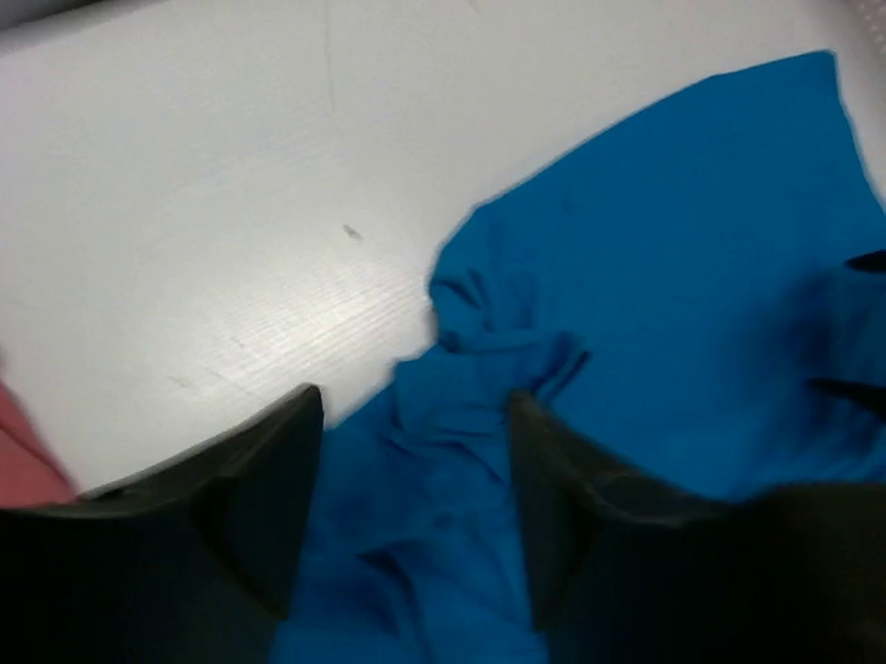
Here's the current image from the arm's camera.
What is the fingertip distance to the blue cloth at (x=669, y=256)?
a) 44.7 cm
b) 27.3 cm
b)
